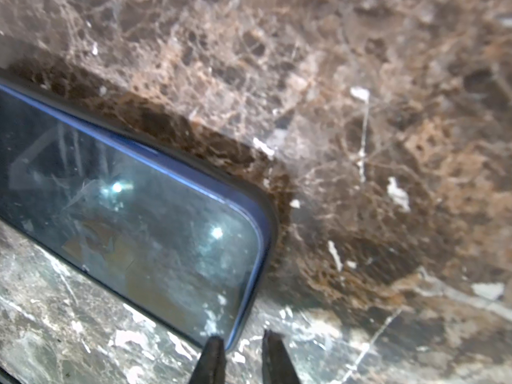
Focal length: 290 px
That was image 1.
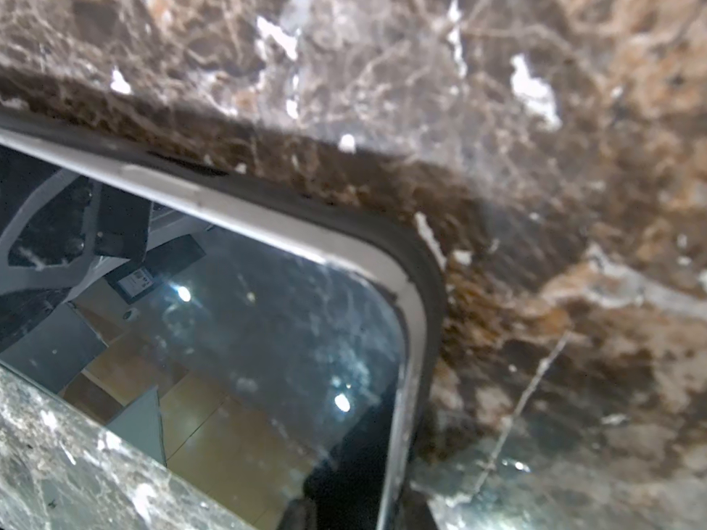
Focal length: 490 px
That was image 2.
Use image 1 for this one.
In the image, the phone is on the left.
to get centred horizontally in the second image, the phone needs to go right.
